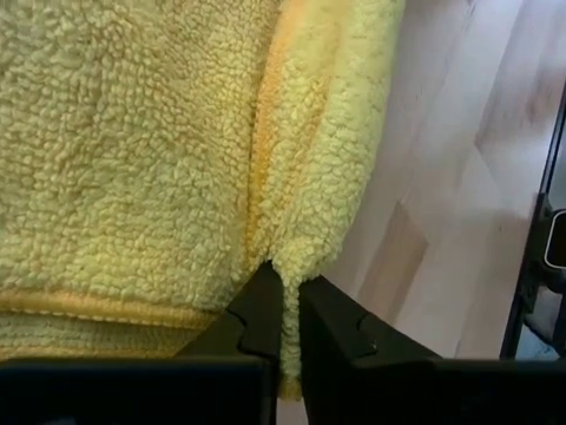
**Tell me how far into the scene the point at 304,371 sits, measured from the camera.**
About 8.5 cm from the camera.

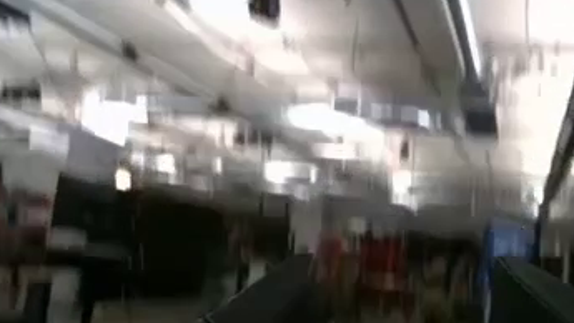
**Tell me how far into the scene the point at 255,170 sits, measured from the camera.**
About 462.2 cm from the camera.

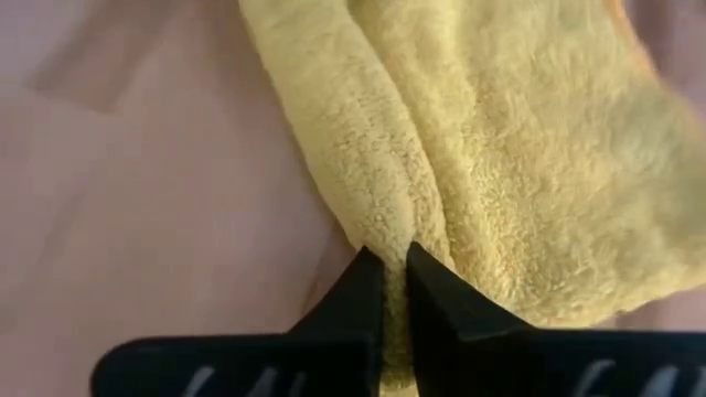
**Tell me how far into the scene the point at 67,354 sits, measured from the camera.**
About 9.2 cm from the camera.

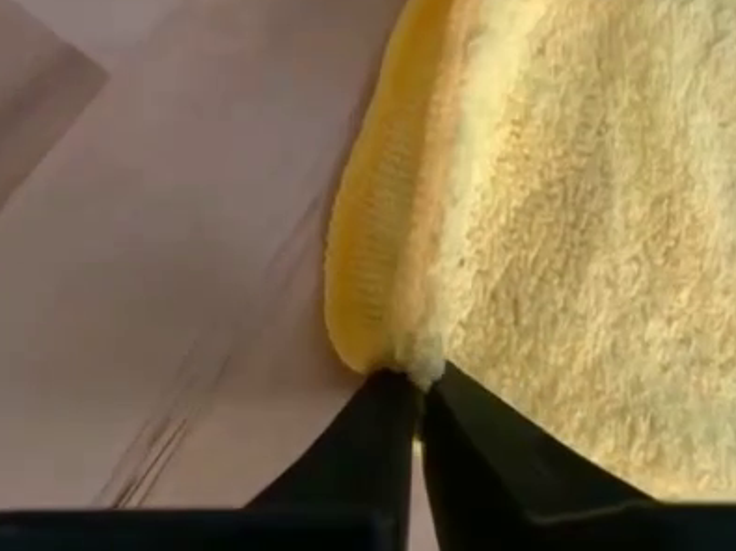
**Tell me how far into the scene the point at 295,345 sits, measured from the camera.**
About 10.6 cm from the camera.

